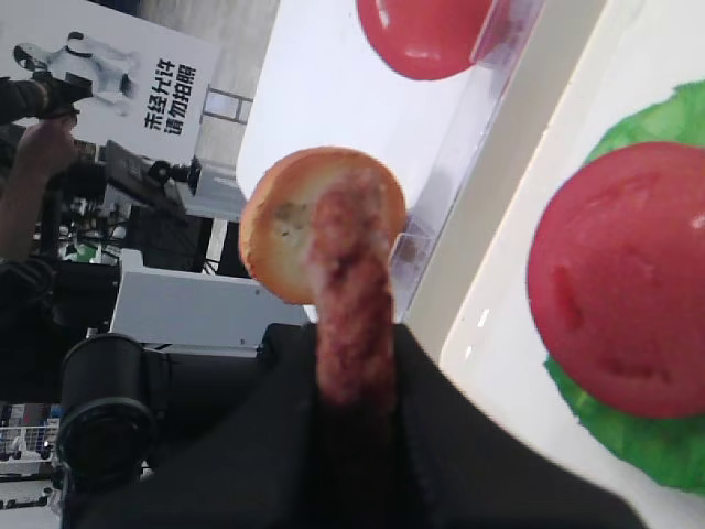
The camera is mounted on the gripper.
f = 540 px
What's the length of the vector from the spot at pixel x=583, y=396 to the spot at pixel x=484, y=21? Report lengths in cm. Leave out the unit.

17

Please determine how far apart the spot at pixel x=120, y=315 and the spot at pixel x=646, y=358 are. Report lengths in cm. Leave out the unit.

89

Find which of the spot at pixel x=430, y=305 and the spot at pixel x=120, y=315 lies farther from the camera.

spot at pixel x=120, y=315

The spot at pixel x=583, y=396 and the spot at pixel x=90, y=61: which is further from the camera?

spot at pixel x=90, y=61

